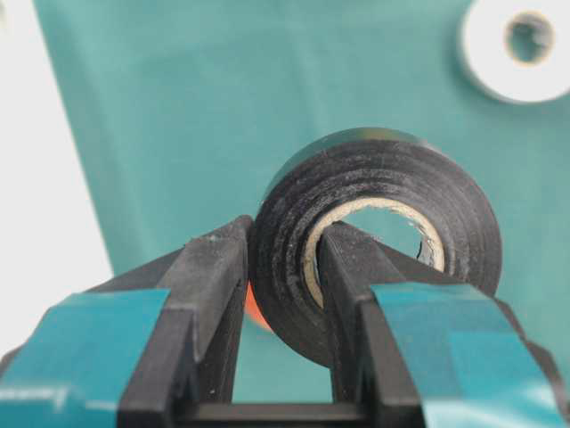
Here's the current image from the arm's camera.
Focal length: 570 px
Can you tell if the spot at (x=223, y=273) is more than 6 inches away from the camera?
No
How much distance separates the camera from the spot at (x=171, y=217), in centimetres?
39.2 centimetres
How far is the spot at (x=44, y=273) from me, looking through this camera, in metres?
0.397 metres
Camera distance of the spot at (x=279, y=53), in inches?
15.1 inches
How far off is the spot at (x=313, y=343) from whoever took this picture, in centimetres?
15.5 centimetres
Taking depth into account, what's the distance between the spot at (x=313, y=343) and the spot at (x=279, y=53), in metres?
0.269 metres
